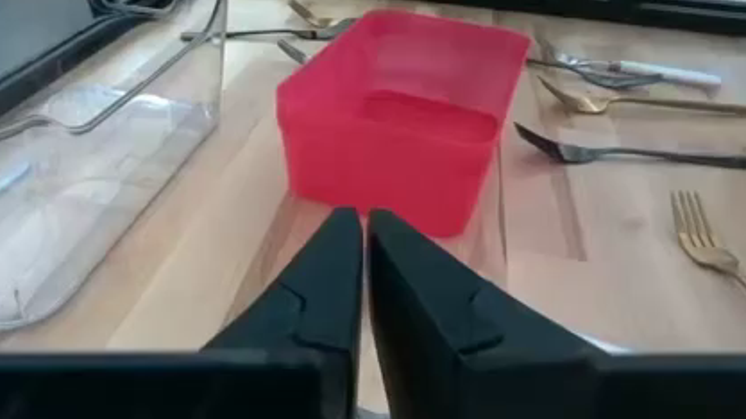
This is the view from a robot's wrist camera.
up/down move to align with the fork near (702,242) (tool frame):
118 millimeters down.
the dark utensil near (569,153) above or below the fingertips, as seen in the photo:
Above.
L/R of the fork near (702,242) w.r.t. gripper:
Right.
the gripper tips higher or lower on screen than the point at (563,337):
Higher.
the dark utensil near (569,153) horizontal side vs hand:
Right.
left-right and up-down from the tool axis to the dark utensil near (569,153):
172 millimeters right, then 99 millimeters down.
